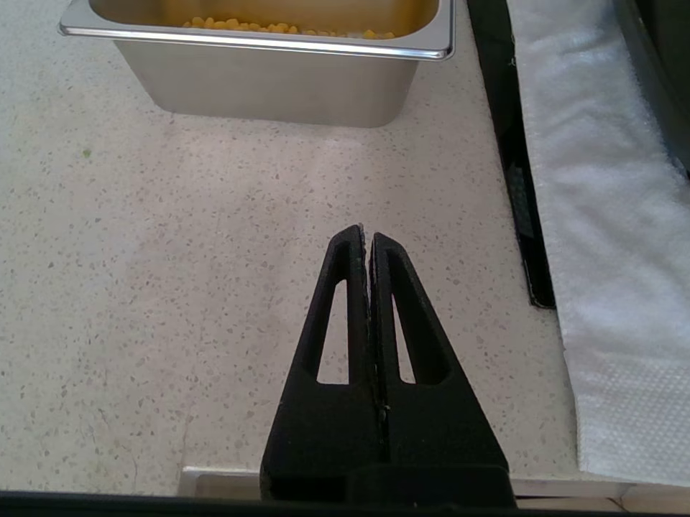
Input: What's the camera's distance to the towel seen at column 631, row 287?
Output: Its depth is about 29.7 cm.
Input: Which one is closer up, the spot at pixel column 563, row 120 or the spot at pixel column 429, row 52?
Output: The spot at pixel column 429, row 52.
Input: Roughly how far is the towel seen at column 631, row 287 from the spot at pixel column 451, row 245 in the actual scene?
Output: Estimated: 11.1 cm.
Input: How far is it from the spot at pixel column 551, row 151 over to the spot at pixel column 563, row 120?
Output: Approximately 3.2 cm.
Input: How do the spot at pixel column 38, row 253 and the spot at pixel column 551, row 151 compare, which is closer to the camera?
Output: It looks like the spot at pixel column 38, row 253 is nearer.
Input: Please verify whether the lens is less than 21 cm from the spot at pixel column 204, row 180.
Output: no
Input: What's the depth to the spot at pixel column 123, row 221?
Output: It's 31.6 cm away.
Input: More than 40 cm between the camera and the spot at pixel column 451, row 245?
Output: no
